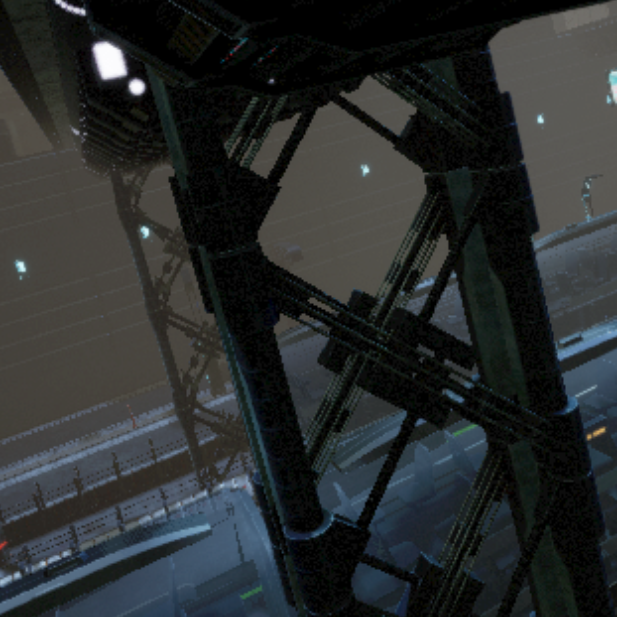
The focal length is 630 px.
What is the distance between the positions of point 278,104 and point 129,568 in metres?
6.24

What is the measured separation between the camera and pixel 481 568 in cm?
1240

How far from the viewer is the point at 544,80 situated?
120 feet

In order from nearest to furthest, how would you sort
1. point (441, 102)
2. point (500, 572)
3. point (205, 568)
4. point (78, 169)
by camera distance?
point (441, 102), point (500, 572), point (205, 568), point (78, 169)

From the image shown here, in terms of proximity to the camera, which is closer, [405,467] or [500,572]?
[500,572]

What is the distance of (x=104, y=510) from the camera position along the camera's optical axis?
21.5 metres

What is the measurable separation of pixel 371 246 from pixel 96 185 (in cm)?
1466

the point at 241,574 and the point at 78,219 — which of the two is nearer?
the point at 241,574

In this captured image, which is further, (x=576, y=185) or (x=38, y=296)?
(x=576, y=185)

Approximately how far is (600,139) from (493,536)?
36.1 m

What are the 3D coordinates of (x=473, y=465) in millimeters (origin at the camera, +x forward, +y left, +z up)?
(11406, -2825, -2555)

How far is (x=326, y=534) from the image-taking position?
5.44 metres

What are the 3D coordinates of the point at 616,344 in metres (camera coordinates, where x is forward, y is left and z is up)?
(10.99, -5.26, -0.53)

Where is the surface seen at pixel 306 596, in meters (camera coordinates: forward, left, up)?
(5.59, 0.01, -2.24)

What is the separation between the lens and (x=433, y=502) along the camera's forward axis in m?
11.3

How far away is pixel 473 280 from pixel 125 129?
180 inches

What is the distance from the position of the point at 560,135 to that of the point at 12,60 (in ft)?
116

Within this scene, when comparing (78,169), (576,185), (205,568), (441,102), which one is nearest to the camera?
(441,102)

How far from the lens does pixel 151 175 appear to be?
30.2 metres

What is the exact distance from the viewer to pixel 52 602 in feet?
28.1

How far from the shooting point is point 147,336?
3164 centimetres

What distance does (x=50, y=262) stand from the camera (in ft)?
97.6

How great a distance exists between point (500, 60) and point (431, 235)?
3366 cm
